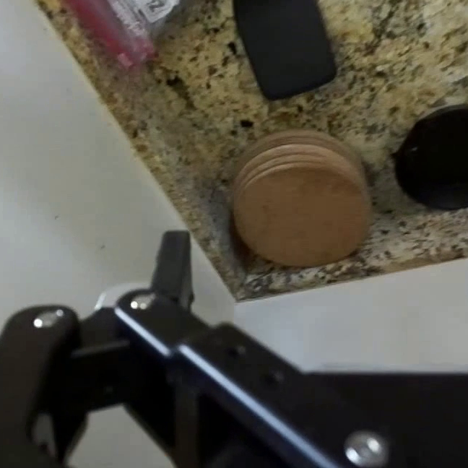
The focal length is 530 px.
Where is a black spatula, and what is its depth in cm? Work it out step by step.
Location: (277, 11)
Opposite edges: (238, 31), (317, 5)
Apparent span = √((317 - 238)² + (31 - 5)²) = 83 px
Real span ≈ 9.2 cm
Distance from the camera = focal length · real span / apparent span = 530 · 9.2 / 83 = 58.7 cm
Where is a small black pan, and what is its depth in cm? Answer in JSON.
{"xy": [460, 156], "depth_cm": 66.4}
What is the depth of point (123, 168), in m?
0.586
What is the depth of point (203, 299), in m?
0.694
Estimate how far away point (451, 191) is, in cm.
69.6
